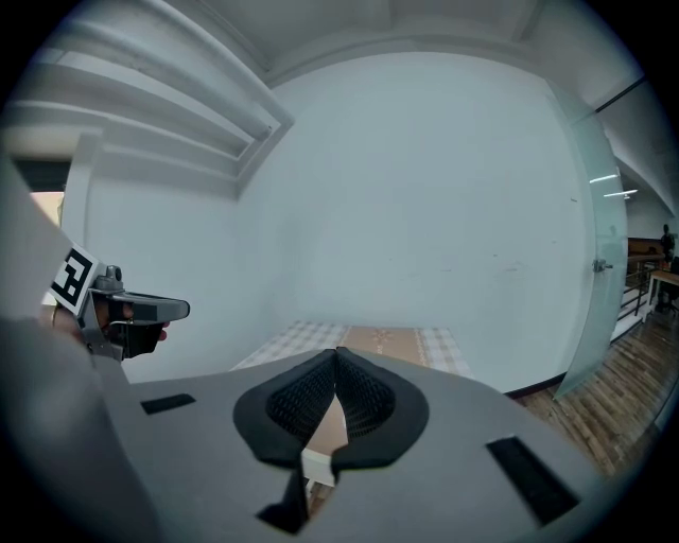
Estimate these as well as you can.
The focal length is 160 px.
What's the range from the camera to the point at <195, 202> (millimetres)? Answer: approx. 735 mm
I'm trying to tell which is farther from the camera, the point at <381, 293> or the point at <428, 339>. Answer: the point at <381, 293>
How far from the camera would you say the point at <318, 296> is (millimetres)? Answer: approx. 907 mm
